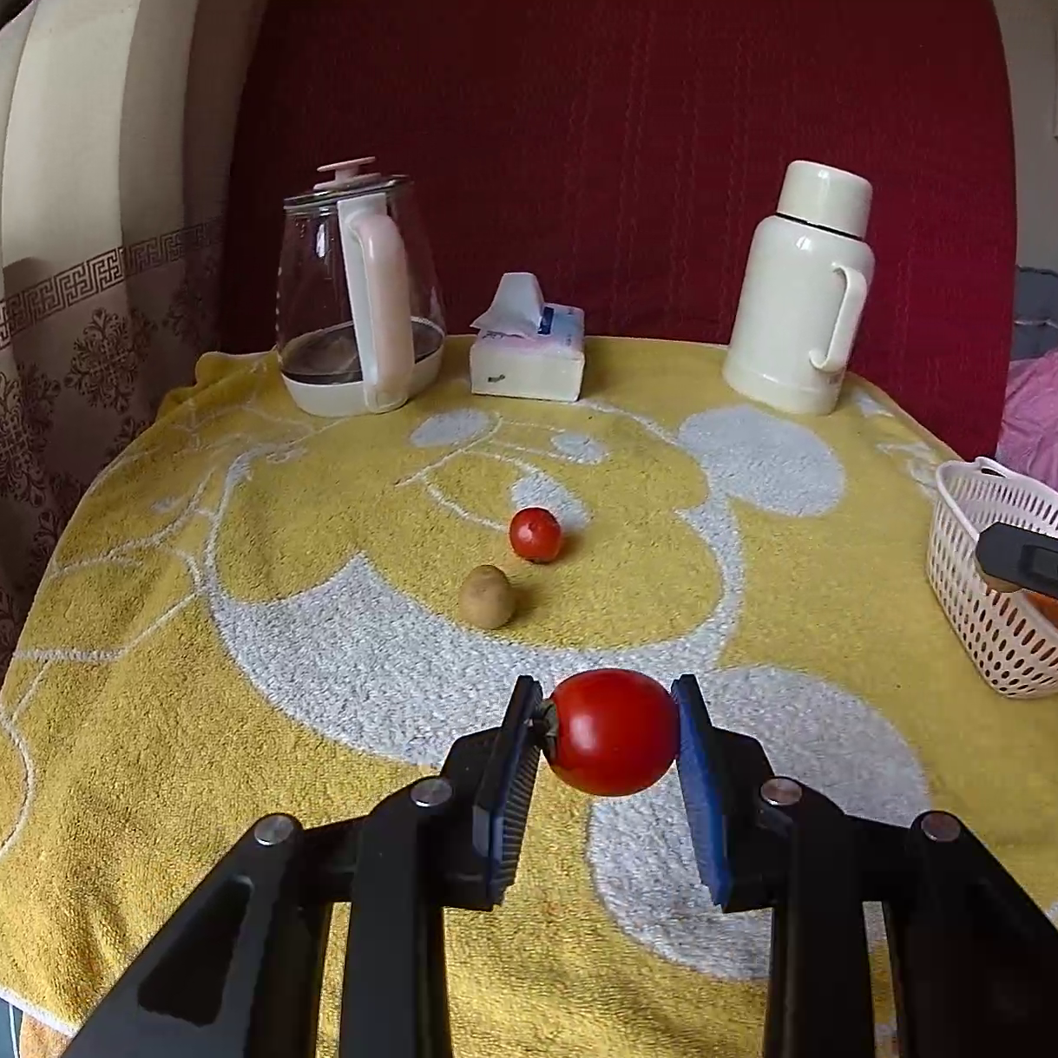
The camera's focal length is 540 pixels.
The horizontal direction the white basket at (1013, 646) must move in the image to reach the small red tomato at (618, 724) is left.
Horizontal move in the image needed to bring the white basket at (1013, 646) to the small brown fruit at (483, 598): left.
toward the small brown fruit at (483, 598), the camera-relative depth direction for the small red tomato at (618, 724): farther
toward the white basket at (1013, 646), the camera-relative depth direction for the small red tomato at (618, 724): farther
